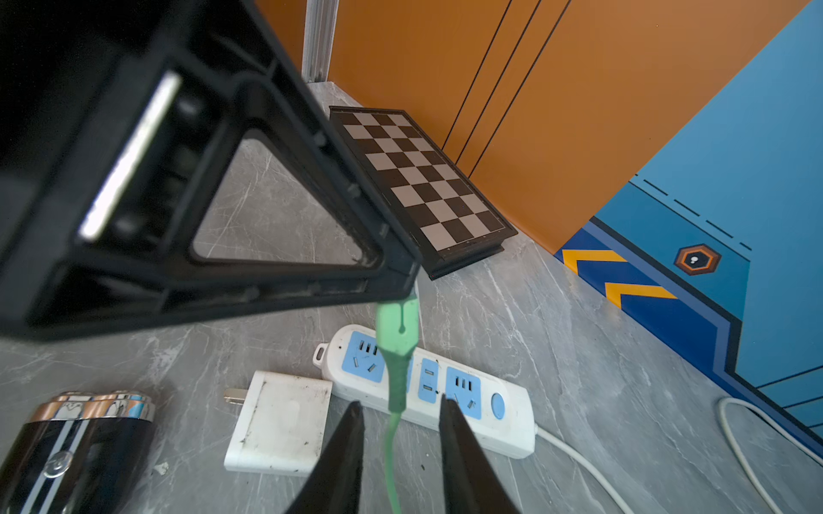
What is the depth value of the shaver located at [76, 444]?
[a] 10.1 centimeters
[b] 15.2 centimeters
[b] 15.2 centimeters
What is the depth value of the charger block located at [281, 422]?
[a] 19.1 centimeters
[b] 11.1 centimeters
[a] 19.1 centimeters
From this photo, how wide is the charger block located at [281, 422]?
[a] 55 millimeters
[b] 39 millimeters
[a] 55 millimeters
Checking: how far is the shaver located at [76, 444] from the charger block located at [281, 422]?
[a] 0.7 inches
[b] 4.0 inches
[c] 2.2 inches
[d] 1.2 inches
[b] 4.0 inches
